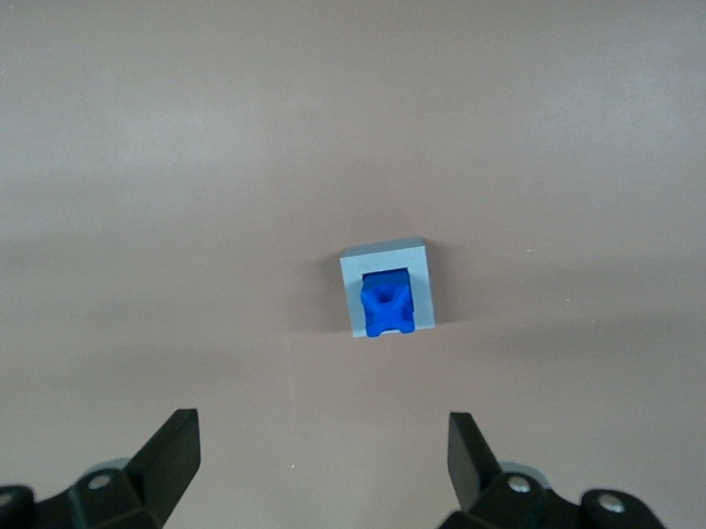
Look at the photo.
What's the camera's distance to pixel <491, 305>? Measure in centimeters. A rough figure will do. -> 53 centimeters
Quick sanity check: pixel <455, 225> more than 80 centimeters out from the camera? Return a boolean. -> false
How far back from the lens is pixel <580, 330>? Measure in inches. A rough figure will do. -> 21 inches
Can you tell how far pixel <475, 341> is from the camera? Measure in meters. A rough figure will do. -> 0.54 meters
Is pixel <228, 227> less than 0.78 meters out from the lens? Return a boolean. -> true
